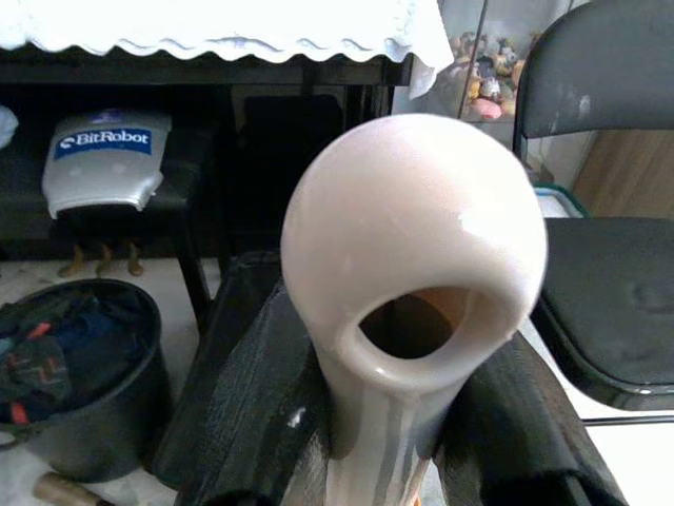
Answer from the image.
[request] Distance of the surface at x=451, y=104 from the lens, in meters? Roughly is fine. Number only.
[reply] 1.04
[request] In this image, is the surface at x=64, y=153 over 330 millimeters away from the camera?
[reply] yes
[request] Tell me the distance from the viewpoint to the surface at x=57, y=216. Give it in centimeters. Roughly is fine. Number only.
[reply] 64
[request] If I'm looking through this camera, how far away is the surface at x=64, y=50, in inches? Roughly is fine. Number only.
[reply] 23
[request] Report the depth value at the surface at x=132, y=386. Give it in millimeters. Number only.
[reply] 674
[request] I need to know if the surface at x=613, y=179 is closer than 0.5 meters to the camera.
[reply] no
